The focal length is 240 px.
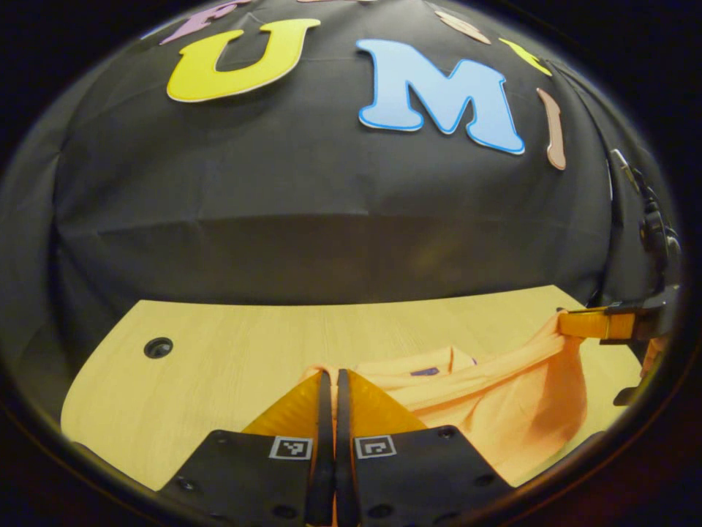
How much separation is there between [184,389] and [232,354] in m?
0.099

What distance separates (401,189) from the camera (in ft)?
1.253

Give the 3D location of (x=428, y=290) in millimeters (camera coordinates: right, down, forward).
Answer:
(165, 65, 477)

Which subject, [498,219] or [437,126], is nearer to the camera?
[437,126]

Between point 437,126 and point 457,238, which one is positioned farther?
point 457,238

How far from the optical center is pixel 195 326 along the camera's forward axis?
0.334 metres

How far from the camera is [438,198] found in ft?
1.302

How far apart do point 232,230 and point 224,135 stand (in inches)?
7.91

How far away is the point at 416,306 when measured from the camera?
44.7 centimetres

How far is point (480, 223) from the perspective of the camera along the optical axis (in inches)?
16.99

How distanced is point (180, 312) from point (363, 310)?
0.365m

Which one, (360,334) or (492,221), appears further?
(492,221)

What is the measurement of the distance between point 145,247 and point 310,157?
400mm

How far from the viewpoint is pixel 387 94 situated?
0.310m

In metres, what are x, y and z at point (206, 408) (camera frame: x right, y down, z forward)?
(-0.169, 0.197, 0.188)

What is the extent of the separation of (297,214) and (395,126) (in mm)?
250

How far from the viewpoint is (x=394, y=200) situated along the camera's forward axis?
1.271 feet

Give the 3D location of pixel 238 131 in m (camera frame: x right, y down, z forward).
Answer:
(-0.188, -0.261, 0.308)

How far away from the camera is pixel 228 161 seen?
1.069 feet

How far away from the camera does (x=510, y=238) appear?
45.9cm

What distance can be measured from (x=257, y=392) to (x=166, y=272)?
35.1 cm
